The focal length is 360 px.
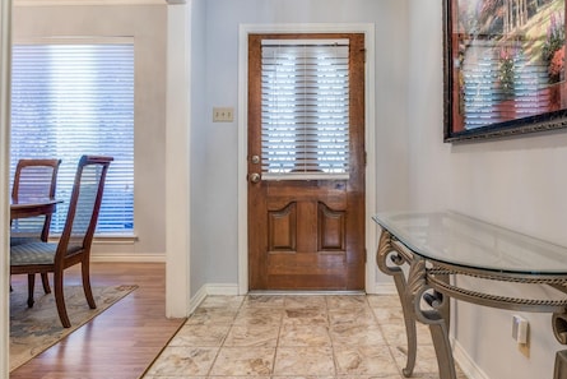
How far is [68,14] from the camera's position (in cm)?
366

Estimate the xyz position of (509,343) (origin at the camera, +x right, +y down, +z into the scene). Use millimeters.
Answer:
(886, 602, 1355)

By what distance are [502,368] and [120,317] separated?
2284 millimetres

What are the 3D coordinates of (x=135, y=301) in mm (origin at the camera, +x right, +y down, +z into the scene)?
(-1083, 826, 2836)

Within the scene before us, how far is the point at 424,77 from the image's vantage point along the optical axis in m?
2.23

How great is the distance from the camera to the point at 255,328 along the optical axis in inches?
91.7

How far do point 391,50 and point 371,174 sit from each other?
0.99 meters

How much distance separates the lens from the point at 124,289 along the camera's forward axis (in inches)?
122

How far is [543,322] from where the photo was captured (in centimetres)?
114

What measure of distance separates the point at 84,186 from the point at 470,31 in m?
2.48

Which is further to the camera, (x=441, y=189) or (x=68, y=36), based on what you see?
(x=68, y=36)

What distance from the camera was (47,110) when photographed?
12.4ft

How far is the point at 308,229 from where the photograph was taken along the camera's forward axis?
2854mm

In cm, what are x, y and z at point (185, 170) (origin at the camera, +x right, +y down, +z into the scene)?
(-64, -13, 245)

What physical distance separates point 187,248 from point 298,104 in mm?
1319

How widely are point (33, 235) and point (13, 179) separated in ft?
2.75

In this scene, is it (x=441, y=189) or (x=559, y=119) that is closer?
(x=559, y=119)

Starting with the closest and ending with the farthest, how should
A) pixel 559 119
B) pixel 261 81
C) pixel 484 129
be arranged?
pixel 559 119 → pixel 484 129 → pixel 261 81

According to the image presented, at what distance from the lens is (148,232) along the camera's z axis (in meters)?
3.78

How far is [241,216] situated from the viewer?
9.35ft

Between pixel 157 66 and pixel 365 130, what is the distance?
2.22 m

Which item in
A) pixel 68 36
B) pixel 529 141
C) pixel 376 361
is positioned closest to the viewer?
pixel 529 141

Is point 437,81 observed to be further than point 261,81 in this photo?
No
